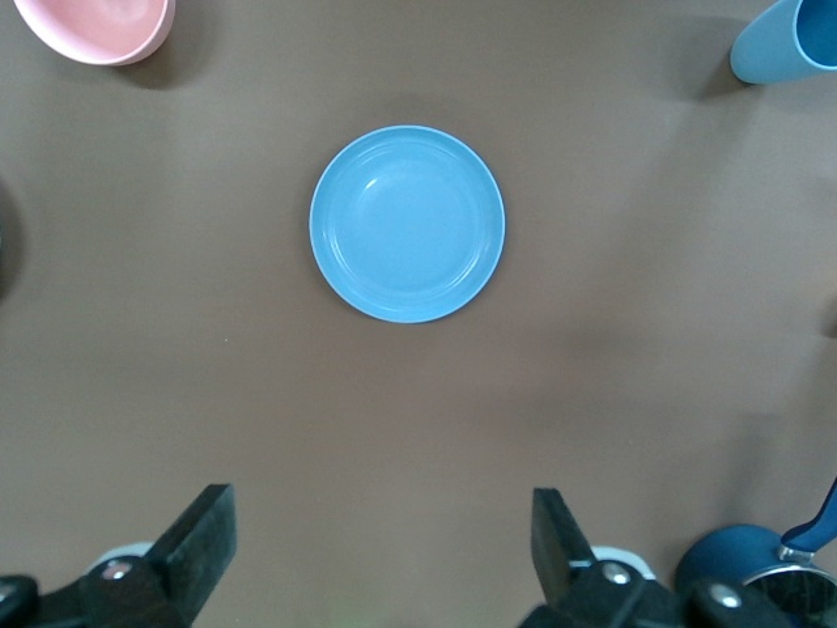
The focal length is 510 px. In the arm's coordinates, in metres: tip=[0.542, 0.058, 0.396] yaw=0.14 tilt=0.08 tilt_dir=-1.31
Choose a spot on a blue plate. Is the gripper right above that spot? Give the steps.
Blue plate: pixel (408, 219)
Where the gripper would land: (404, 302)
Error right in the picture: about 0.005 m
Error up in the picture: about 0.087 m
Picture right, in the arm's axes = (cos(yaw), sin(yaw)) = (cos(0.14), sin(0.14)) = (0.990, 0.140)
Picture up, in the arm's axes = (-sin(yaw), cos(yaw)) = (-0.140, 0.990)
Move = error right * picture right + error up * picture up = 0.005 * (0.990, 0.140) + 0.087 * (-0.140, 0.990) = (-0.007, 0.087) m
New position = tip + move = (0.542, 0.058) + (-0.007, 0.087) = (0.535, 0.145) m
Length of the move = sqrt((-0.007)^2 + 0.087^2) = 0.087 m
Lined up (within 0.02 m)? 0.087 >= 0.02, so no
